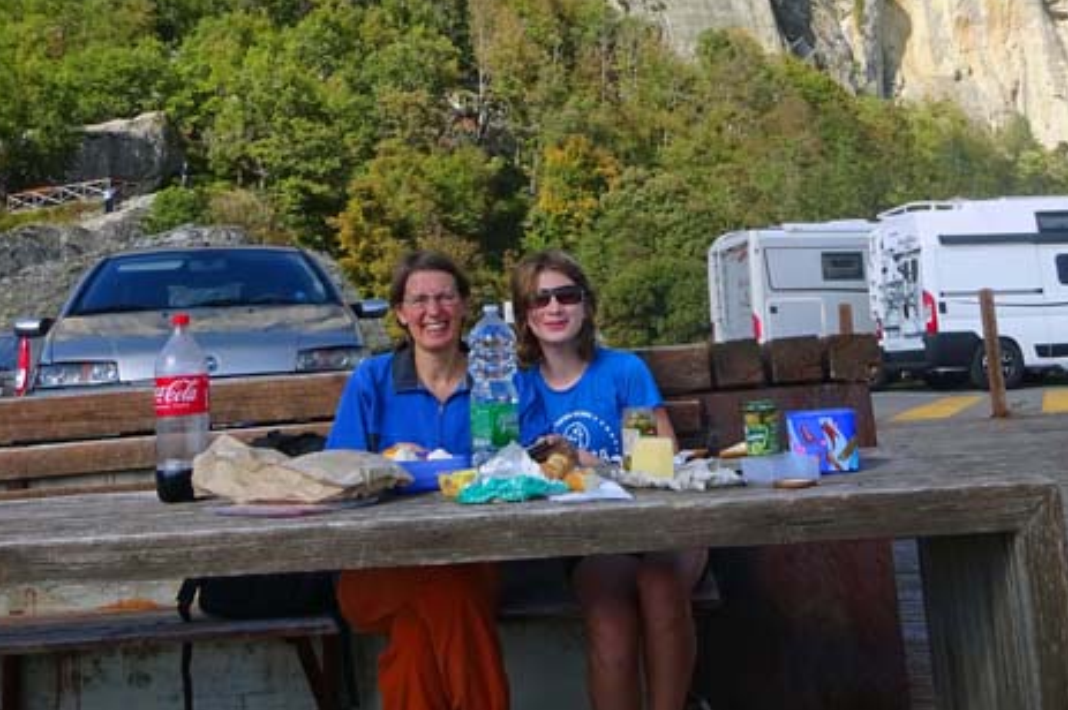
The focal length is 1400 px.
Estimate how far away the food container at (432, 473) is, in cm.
299.2
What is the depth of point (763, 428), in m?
2.945
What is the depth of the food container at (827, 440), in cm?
290.3
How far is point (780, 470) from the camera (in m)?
2.729
